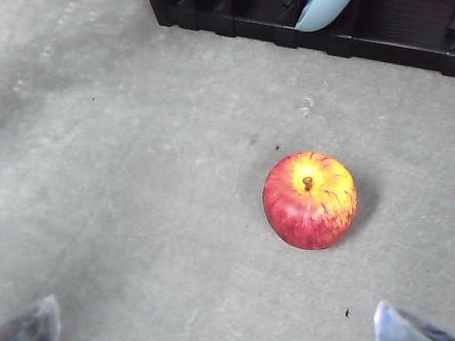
Tell me how much farther the gripper must advance to line up with the apple seen at (310, 194).
1) 8.2 inches 2) 4.4 inches 3) 2.4 inches
=> 1)
left or right of the gripper, the apple seen at (310, 194)?
1) left 2) right
=> 2)
